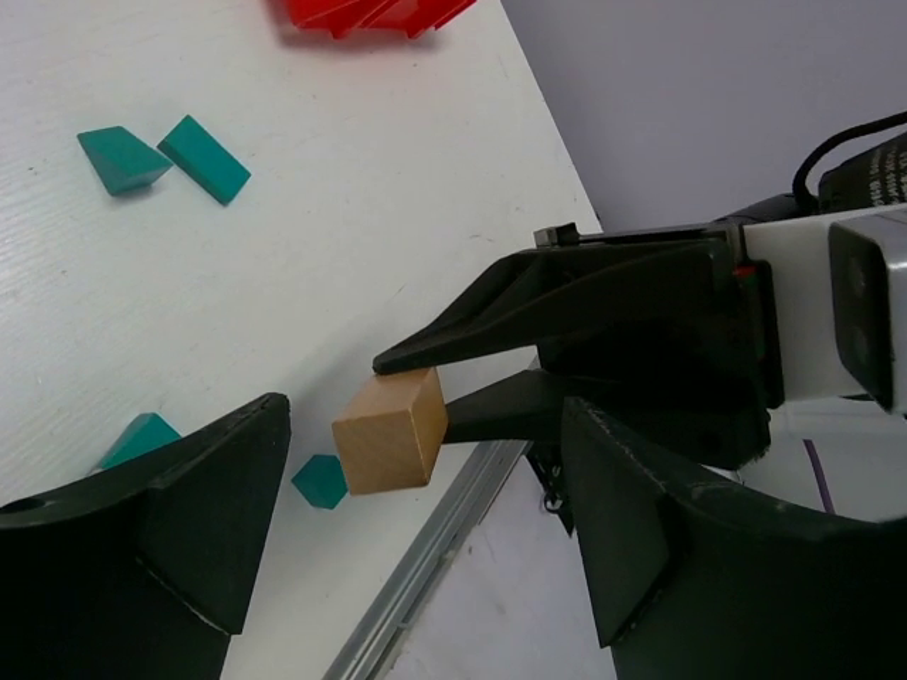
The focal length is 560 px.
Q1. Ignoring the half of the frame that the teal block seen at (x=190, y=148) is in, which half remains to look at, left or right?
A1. right

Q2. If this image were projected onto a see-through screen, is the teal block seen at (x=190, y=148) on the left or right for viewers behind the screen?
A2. right

